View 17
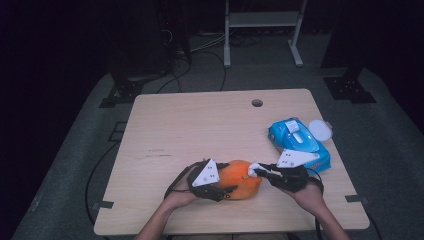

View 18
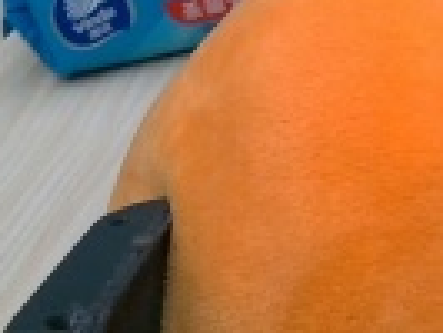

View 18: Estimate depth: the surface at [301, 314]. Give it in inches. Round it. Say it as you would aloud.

three inches

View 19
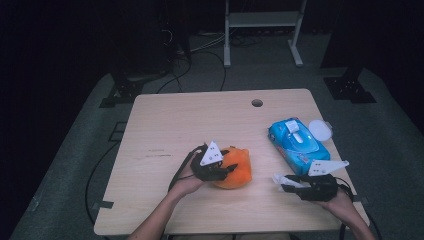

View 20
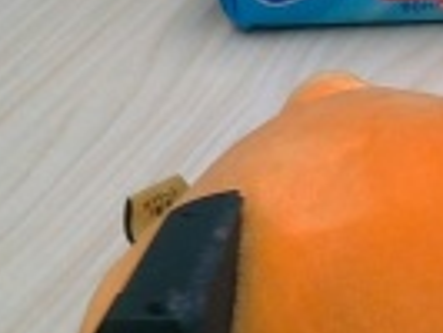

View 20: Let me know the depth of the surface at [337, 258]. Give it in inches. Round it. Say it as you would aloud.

four inches

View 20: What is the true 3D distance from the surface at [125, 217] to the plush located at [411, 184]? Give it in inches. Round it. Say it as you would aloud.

seven inches

